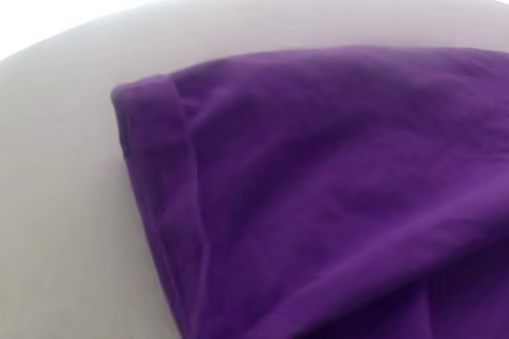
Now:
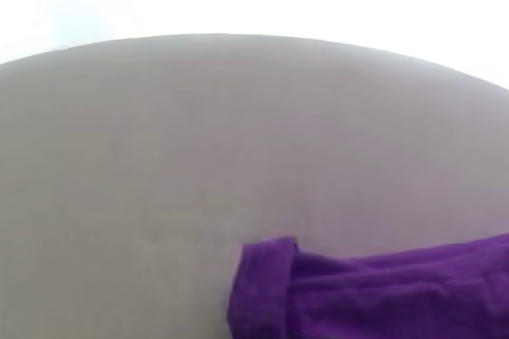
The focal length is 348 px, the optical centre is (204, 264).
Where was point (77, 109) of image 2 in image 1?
[9, 82]
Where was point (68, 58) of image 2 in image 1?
[4, 61]
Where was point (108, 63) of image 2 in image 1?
[30, 54]
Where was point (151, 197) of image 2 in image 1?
[53, 105]
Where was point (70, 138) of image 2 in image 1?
[3, 97]
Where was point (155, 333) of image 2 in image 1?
[50, 179]
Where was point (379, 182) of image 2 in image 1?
[241, 44]
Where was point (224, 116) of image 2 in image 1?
[107, 49]
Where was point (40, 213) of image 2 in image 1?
out of view
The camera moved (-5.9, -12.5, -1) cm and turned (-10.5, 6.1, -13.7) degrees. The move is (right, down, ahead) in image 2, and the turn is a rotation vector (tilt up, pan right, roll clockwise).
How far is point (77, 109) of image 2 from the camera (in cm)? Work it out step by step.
Same point in image 1: (9, 82)
Lens distortion: too large to triangulate
Depth by eye ≈ 17.7 cm
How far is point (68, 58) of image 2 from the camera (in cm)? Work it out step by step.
Same point in image 1: (4, 61)
Lens distortion: too large to triangulate
Depth by eye ≈ 18.5 cm
